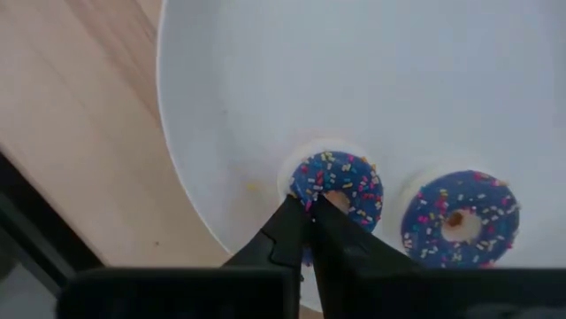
Q: Judge whether point column 71, row 180 lies more than 7 cm away from the camera.
[A] No [B] Yes
A: B
Q: What is the direct line distance between point column 246, row 21 and point column 17, row 43?
[A] 44 cm [B] 92 cm [C] 10 cm [D] 21 cm
A: C
Q: From where this photo was taken, how far away is point column 531, row 38?
[A] 5 cm [B] 23 cm [C] 11 cm
A: C
Q: distance from camera to point column 308, row 125?
[A] 6 cm [B] 11 cm
A: B
